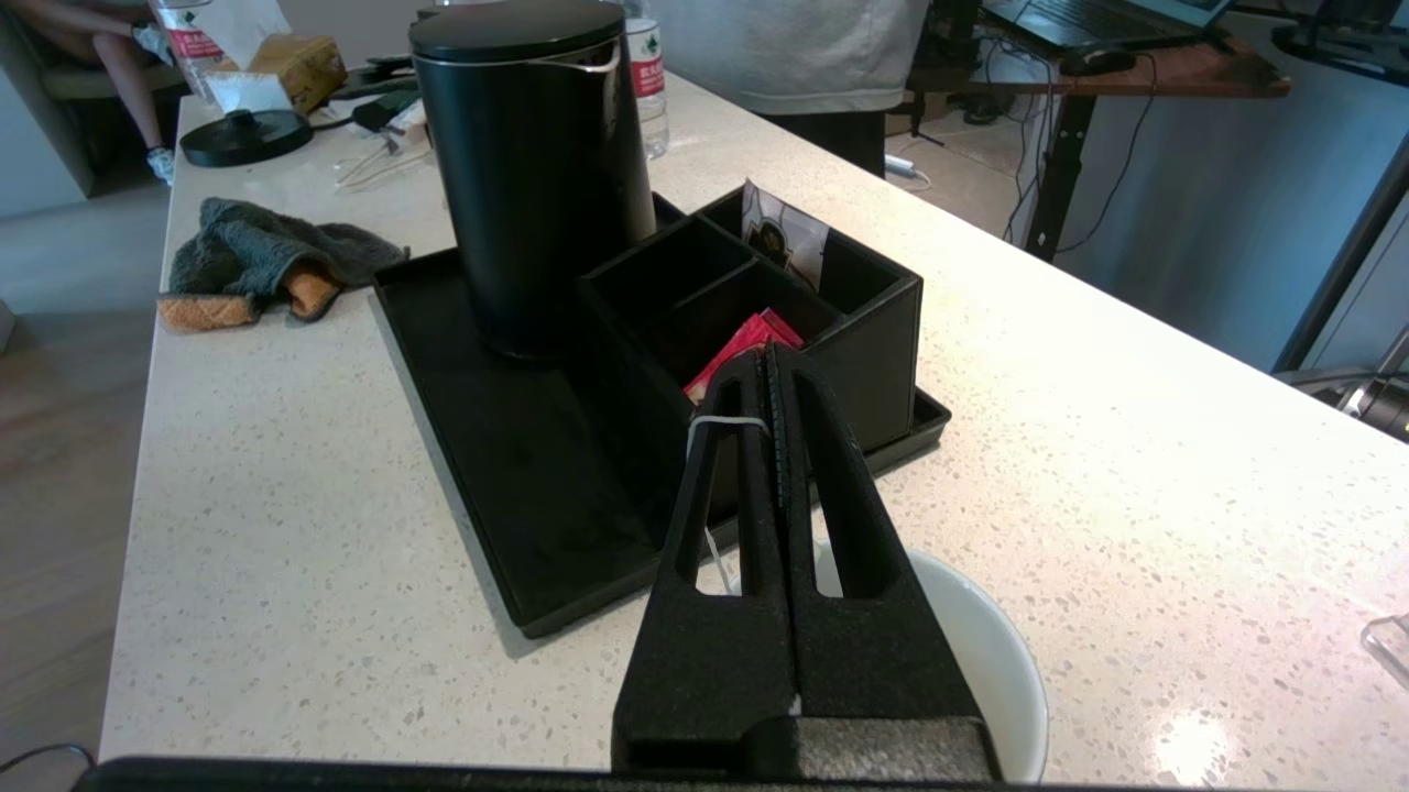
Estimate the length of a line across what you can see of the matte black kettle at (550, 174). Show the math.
True size ≈ 11.7 cm
Edges: (445, 190), (644, 160)
Size in pixels = √((644 − 445)² + (190 − 160)²) = 201 px
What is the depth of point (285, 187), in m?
0.727
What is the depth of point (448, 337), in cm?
49.2
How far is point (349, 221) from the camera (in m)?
0.651
